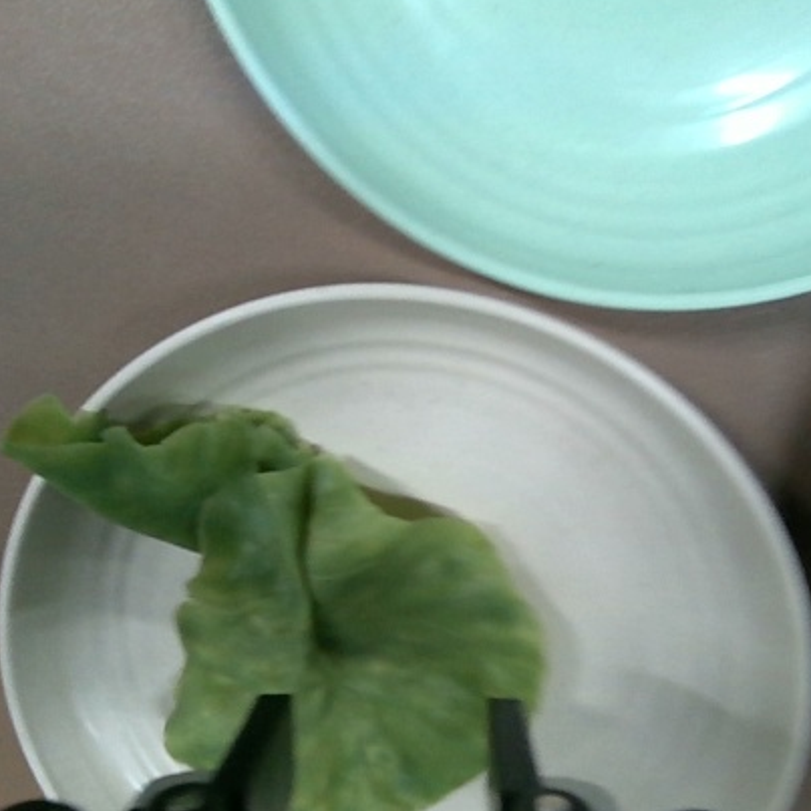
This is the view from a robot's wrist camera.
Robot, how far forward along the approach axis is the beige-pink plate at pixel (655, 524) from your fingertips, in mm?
18mm
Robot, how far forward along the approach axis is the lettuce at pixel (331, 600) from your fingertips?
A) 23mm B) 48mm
A) 23mm
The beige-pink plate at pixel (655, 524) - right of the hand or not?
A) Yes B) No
A) Yes
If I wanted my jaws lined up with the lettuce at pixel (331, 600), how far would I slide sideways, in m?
0.015m left
